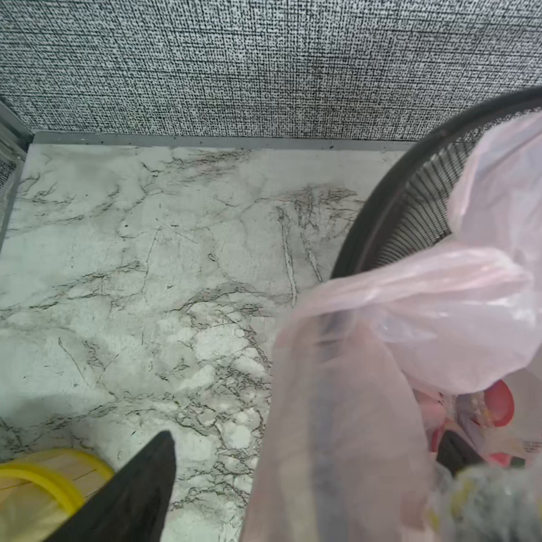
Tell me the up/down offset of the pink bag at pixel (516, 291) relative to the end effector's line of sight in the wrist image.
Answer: Around 4.9 centimeters up, I think.
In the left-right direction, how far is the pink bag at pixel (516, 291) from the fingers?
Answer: 5.3 centimeters to the right, more or less.
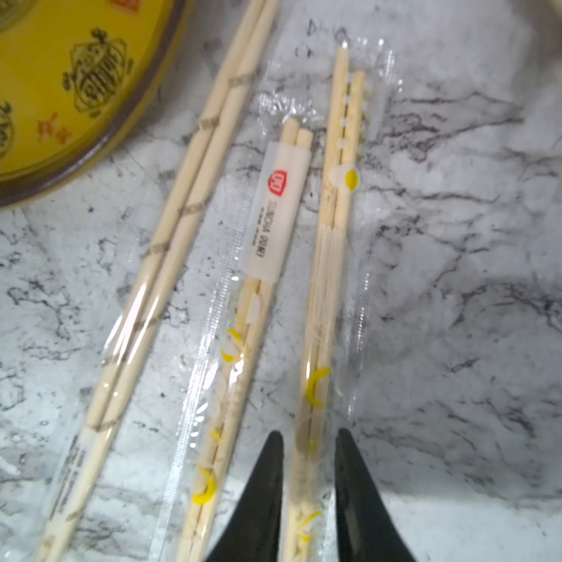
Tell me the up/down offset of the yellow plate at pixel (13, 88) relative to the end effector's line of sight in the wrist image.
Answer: Around 9.2 centimeters up, I think.
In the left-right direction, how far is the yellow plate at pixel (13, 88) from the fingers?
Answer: 9.2 centimeters to the left, more or less.
